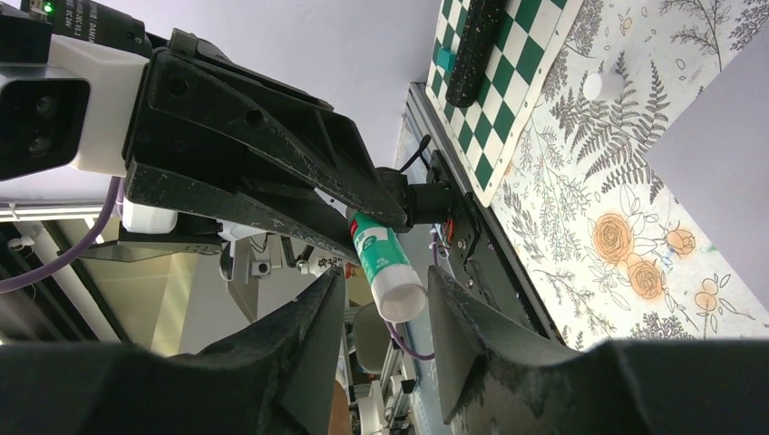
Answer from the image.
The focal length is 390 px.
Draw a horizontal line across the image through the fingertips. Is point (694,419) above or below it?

below

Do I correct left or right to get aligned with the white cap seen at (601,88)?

right

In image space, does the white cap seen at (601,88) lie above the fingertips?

yes

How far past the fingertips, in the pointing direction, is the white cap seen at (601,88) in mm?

176 mm

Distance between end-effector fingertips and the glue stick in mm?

10 mm

